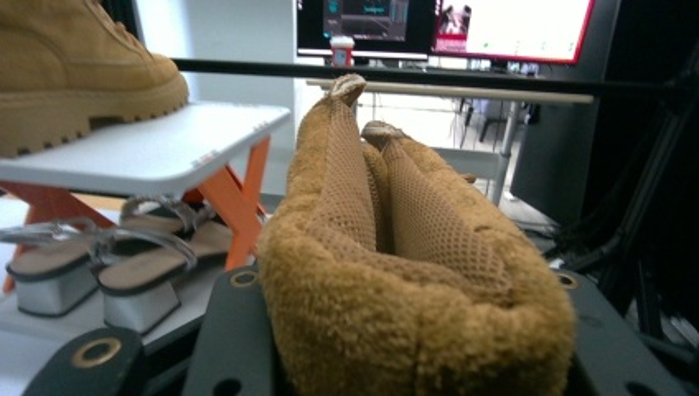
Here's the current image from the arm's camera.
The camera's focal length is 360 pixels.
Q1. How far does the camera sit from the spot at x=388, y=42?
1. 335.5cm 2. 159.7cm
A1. 2

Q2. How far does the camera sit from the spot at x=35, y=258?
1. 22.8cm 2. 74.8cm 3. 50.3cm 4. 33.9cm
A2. 4

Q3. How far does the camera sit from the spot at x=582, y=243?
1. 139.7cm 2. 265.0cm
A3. 1

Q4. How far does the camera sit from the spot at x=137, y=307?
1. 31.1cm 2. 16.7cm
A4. 1

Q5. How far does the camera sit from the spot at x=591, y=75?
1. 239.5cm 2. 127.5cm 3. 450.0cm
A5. 2

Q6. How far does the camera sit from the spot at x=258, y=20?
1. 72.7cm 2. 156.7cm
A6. 2

